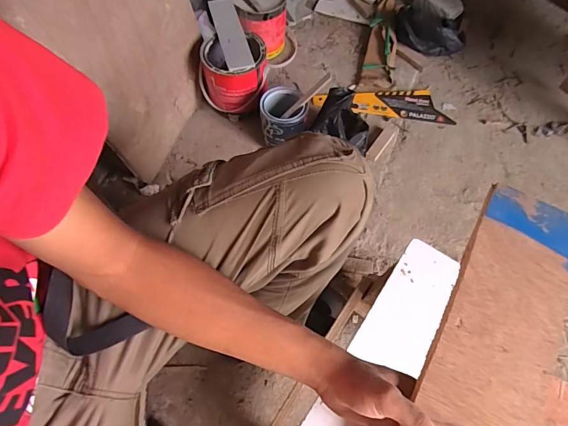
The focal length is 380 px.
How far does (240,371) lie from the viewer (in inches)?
29.27

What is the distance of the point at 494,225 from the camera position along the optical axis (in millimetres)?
416

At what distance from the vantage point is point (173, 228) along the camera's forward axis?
41.8 cm

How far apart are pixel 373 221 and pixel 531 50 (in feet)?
2.43

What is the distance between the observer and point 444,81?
40.35 inches

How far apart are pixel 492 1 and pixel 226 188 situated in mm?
1233

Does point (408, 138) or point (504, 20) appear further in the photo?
point (504, 20)

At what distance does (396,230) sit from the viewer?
834mm

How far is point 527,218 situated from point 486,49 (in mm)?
871

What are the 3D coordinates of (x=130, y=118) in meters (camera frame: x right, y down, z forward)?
(-0.316, -0.195, 0.774)

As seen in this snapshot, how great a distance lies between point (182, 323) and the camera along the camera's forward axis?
1.234 feet

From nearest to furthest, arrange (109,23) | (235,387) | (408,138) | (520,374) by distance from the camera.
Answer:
1. (520,374)
2. (109,23)
3. (235,387)
4. (408,138)

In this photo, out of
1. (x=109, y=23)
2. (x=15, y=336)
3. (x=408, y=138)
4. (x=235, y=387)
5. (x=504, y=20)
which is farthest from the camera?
(x=504, y=20)

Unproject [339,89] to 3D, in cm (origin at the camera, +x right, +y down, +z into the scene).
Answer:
(12.7, -28.0, 84.8)

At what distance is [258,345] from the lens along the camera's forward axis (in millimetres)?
377

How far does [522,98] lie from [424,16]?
346 millimetres

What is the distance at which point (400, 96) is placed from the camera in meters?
0.99

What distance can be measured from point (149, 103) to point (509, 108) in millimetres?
912

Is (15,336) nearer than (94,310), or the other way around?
(15,336)

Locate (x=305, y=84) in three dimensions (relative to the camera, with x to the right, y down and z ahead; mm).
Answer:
(59, -353, 1022)

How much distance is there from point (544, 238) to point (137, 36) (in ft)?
2.47

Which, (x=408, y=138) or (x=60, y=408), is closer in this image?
(x=60, y=408)

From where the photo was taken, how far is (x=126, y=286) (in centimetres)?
36.1
